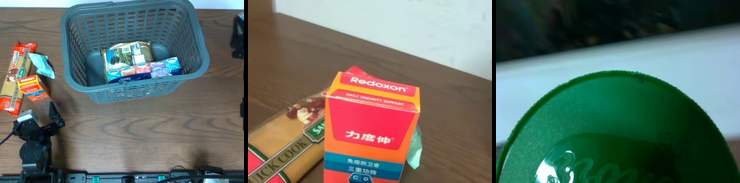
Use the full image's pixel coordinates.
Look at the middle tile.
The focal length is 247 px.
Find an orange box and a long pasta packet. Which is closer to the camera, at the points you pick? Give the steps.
Orange box: at (368, 144), depth ≈ 19.7 cm
Long pasta packet: at (261, 166), depth ≈ 24.4 cm
Depths: 19.7 < 24.4
Closer to the camera: orange box
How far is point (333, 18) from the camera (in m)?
0.644
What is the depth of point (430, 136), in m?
0.388
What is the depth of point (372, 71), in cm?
51.7
